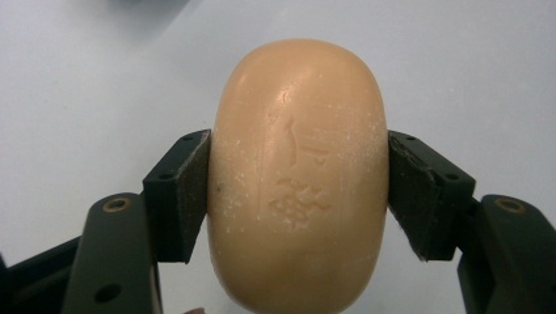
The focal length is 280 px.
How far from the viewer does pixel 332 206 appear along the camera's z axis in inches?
3.26

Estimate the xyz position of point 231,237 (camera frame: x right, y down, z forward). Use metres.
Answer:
(-0.014, 0.025, 0.086)

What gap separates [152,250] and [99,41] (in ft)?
0.708

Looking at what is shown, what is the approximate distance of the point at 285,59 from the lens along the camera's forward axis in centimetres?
9.4

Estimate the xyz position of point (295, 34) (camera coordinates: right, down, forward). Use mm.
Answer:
(14, -89, 207)

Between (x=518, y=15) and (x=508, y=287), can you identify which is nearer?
(x=508, y=287)

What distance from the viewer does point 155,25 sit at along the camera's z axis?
0.705ft

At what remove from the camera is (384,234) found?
0.176 meters

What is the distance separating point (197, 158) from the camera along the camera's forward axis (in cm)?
8.8

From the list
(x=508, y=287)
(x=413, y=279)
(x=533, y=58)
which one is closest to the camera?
(x=508, y=287)

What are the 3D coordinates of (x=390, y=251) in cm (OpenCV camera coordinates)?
(7.0, 5.9, 17.3)

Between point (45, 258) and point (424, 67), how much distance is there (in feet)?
0.737

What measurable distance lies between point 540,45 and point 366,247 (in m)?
0.223

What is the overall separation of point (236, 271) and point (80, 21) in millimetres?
238

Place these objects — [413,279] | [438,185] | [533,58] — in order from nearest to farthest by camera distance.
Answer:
1. [438,185]
2. [413,279]
3. [533,58]

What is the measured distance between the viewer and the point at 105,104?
0.203m

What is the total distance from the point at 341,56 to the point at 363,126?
0.026 meters

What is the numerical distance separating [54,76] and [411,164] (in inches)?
9.75

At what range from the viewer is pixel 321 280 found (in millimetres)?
84

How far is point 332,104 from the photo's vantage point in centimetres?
8.8

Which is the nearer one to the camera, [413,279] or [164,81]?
[413,279]

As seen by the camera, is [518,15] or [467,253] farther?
[518,15]

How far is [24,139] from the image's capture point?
0.199 metres
